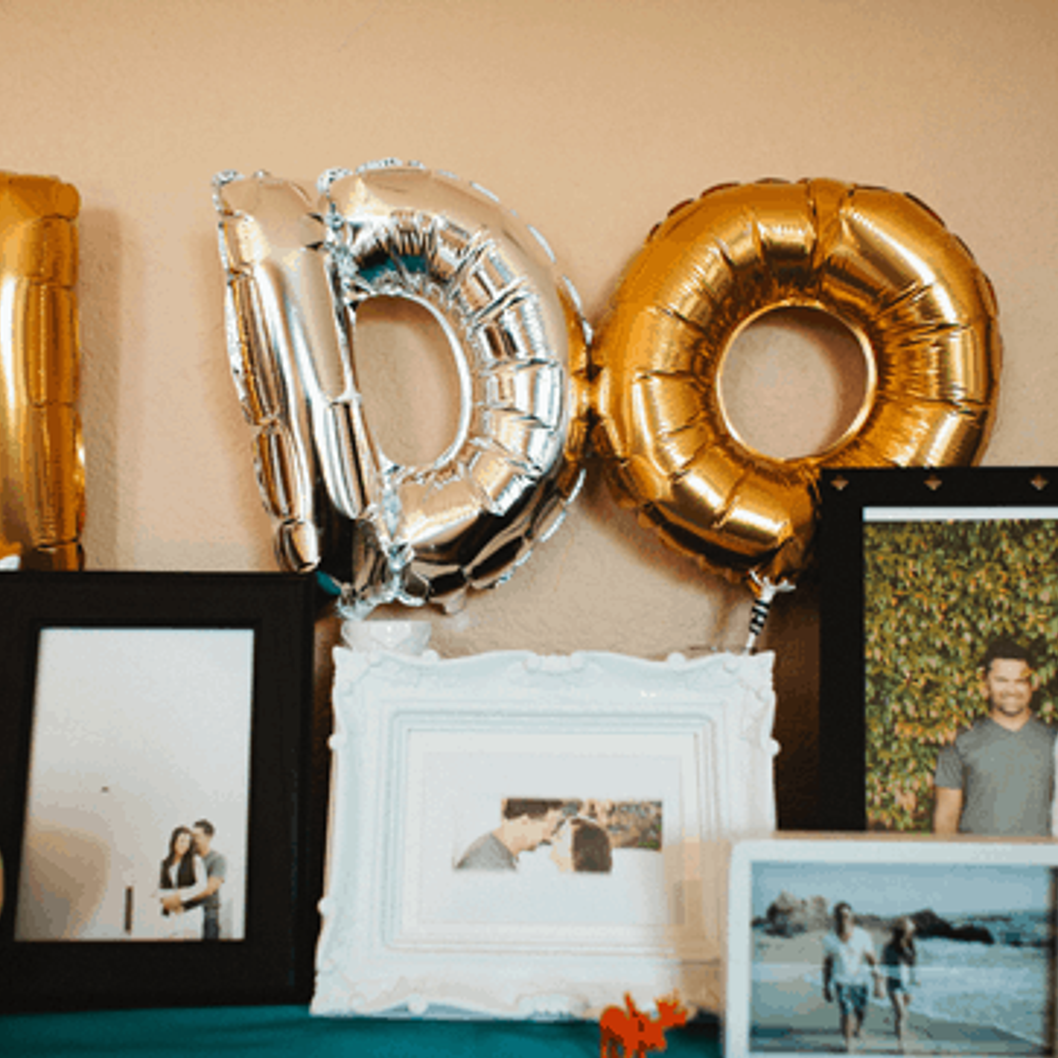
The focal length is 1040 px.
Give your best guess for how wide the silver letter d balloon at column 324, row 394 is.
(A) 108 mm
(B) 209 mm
B
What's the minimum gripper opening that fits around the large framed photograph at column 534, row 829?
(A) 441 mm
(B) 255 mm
B
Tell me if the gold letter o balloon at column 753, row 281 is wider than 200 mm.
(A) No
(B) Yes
B
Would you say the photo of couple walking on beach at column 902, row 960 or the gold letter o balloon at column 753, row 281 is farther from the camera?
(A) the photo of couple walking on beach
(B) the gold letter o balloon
B
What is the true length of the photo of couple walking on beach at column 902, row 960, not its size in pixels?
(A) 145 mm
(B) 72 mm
A
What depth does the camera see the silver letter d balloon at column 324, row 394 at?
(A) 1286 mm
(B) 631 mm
B
